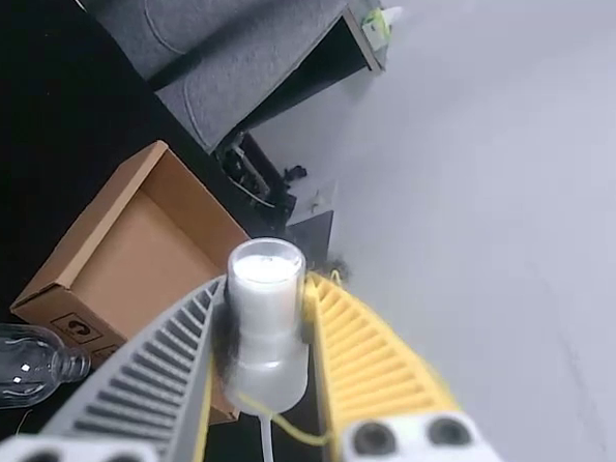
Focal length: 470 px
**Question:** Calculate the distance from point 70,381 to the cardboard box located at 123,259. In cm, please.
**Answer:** Around 10.4 cm, point to point.

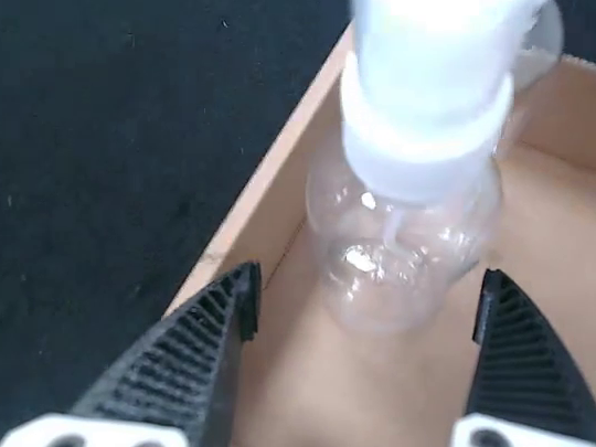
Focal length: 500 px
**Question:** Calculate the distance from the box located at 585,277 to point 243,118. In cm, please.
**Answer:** Around 14.0 cm, point to point.

